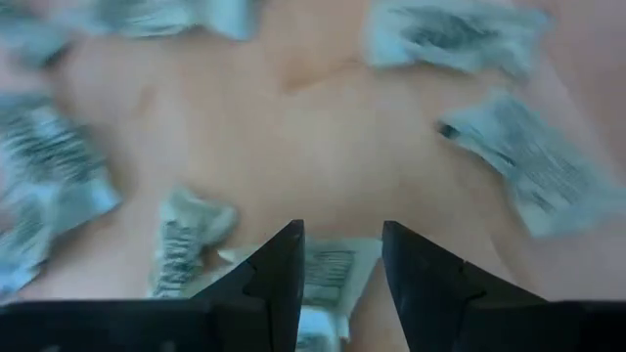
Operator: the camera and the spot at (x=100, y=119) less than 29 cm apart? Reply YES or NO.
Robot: YES
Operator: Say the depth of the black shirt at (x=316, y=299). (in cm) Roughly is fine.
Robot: not found
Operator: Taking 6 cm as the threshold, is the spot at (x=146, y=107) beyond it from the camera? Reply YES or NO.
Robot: YES
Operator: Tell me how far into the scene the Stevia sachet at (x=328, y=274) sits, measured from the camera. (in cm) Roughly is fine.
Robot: 11
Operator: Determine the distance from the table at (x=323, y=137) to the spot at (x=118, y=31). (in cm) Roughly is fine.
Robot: 10
